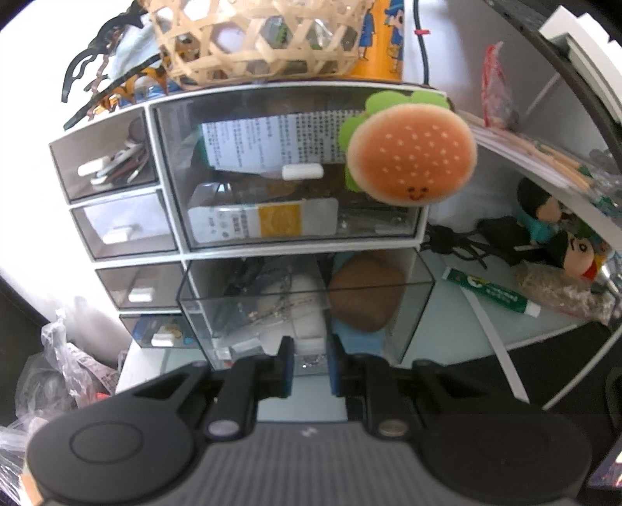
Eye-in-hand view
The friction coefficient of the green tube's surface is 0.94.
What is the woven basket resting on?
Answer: The woven basket is resting on top of the white drawer unit.
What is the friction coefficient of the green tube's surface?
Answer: The friction coefficient of the green tube's surface is 0.94.
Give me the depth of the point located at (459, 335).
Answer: 22.2 centimetres.
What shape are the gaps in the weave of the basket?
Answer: Many of the gaps are roughly hexagonal.
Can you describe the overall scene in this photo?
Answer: A white organizer with clear drawers full of small items stands on a light surface, with a woven basket on top and a smiling burger-like decoration on its front. Shelves to the right hold small figures, a green tube and other odds and ends. A dark gripper reaches in from the bottom of the view.
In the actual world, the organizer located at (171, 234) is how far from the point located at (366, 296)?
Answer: 11.6 centimetres.
